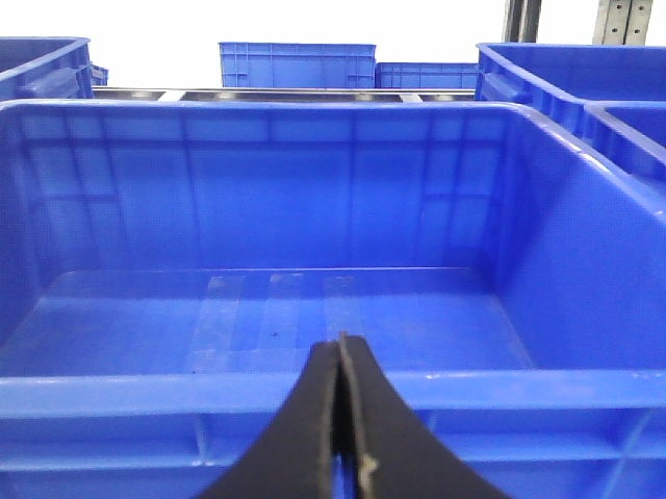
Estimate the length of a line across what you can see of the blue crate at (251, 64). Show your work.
Actual span ≈ 32.5 cm
Opposite edges: (222, 65), (375, 65)
Span in pixels = 375 - 222 = 153 px
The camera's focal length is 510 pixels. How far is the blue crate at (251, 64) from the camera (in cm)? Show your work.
Distance = focal length × actual span / span in pixels = 510 × 32.5 / 153 = 108.3 cm
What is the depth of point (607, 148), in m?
0.368
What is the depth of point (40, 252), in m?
0.428
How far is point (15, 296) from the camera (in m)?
0.395
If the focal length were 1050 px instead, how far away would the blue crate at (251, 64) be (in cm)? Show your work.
Distance = focal length × actual span / span in pixels = 1050 × 32.5 / 153 = 223.0 cm
